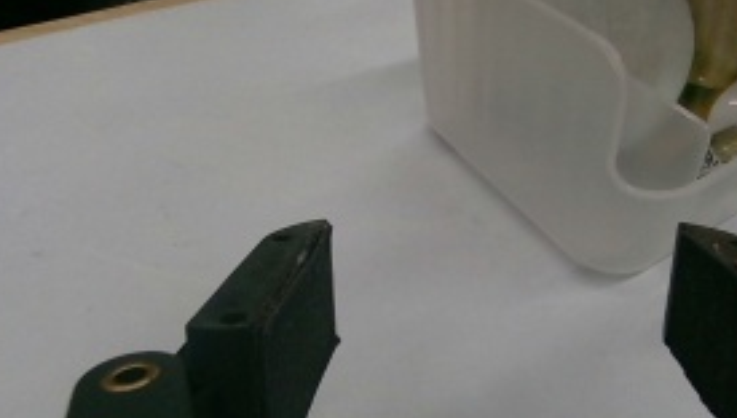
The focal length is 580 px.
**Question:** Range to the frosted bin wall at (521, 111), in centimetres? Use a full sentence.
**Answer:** Along the camera's viewing axis, the frosted bin wall at (521, 111) is 19.6 cm out.

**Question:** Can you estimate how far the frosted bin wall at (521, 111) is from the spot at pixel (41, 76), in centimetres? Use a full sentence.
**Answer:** The Euclidean distance from the spot at pixel (41, 76) to the frosted bin wall at (521, 111) measures 25.9 cm.

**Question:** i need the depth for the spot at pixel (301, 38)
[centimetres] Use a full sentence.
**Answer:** The distance from the camera to the spot at pixel (301, 38) is 34.5 cm.

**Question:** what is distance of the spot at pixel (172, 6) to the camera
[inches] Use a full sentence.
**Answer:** Measured from the camera, the spot at pixel (172, 6) is 15.0 in away.

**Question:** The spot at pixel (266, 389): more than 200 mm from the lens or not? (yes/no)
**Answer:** No.

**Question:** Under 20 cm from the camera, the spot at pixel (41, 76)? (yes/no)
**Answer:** No.

